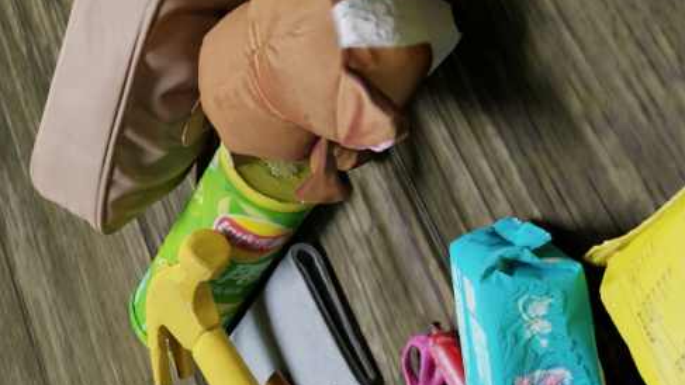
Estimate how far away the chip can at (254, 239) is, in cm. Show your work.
Edges: (255, 158), (145, 342)
True size across the view ~ 14.0 cm
Apparent size = sqrt((255 - 145)**2 + (342 - 158)**2) = 214 px
Focal length ~ 1290 px
Depth = focal length * true size / apparent size = 1290 * 14.0 / 214 = 84.4 cm
